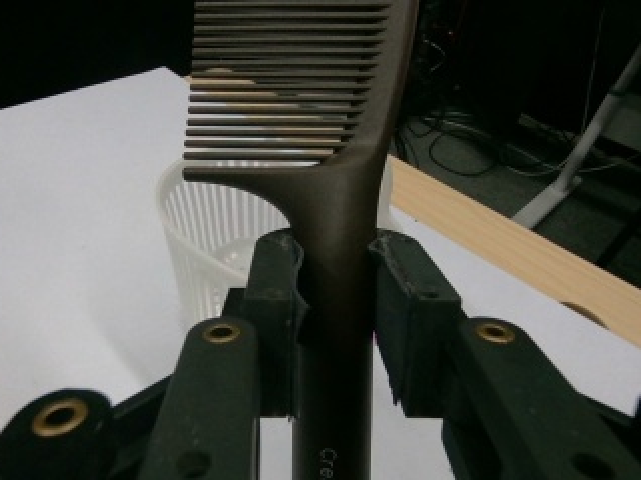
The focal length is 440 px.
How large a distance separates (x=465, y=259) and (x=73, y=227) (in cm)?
31.7

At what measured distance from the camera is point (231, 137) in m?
0.089

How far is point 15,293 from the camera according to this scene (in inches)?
11.25

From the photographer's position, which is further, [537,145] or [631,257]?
[537,145]

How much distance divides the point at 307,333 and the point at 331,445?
0.023 meters

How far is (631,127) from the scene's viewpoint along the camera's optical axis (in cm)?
137.8

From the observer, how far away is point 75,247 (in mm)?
322

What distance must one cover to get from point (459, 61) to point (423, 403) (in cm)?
214.5

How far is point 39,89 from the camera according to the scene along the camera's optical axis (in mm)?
617

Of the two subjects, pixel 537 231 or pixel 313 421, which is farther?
pixel 537 231

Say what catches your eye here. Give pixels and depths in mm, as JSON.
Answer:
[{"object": "comb", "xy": [329, 201], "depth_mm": 84}]

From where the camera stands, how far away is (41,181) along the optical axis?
37.4cm

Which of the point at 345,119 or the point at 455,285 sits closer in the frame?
the point at 345,119

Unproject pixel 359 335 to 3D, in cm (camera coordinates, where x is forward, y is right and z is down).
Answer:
(8.9, 0.8, 1.9)

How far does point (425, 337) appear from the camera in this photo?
0.072m

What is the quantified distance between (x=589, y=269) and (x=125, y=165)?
43.4 cm

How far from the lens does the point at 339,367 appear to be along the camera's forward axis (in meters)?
0.088

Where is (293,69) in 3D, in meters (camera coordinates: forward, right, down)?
(0.089, -0.006, -0.035)
